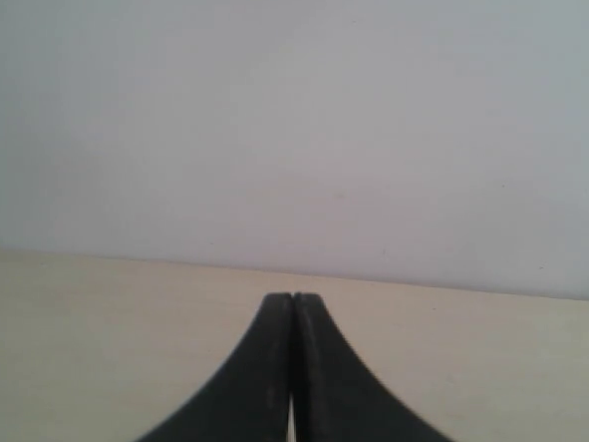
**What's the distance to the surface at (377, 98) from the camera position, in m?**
0.626 m

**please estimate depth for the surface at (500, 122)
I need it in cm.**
65.3 cm

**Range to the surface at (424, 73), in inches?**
24.3 in

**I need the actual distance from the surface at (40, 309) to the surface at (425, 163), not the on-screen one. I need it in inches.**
20.0 in

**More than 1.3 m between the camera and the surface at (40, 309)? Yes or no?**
No

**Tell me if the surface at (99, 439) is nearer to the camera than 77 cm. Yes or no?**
Yes

